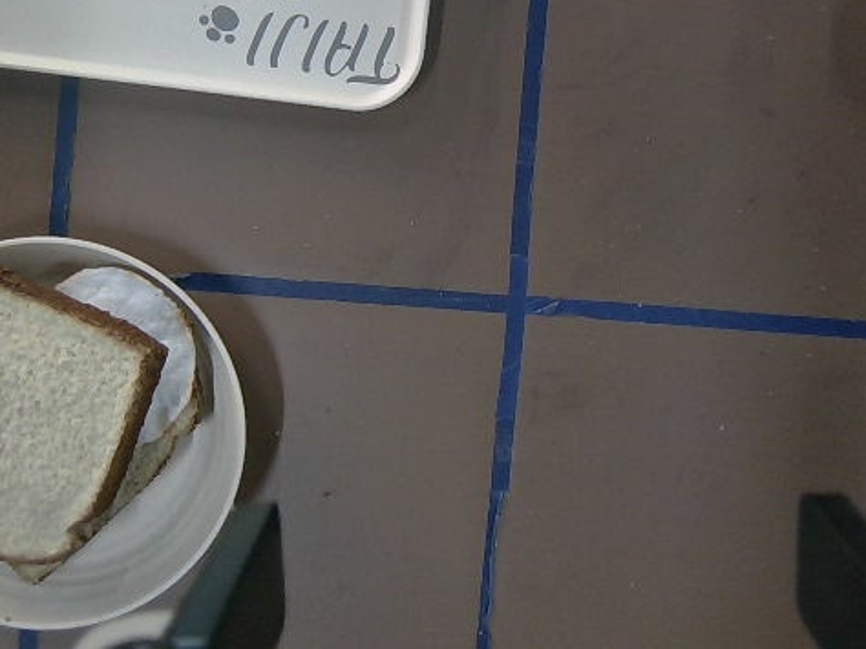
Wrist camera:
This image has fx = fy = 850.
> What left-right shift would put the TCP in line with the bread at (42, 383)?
Left by 0.219 m.
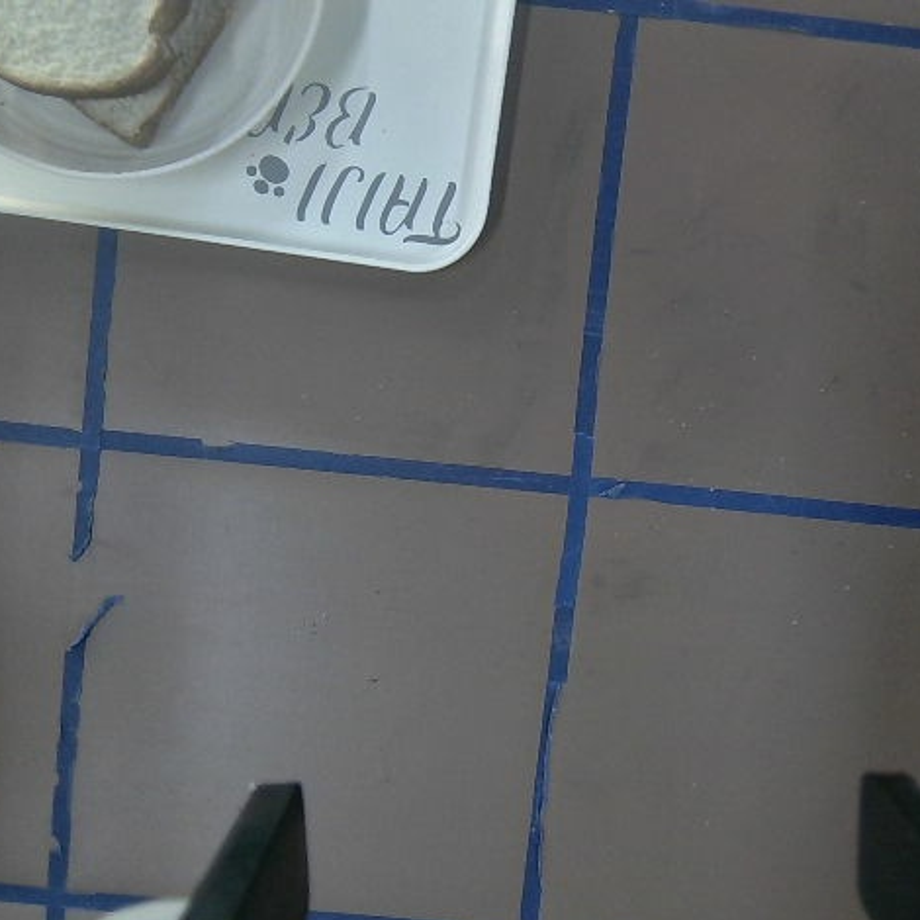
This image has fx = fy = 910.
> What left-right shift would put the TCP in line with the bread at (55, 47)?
Left by 0.216 m.
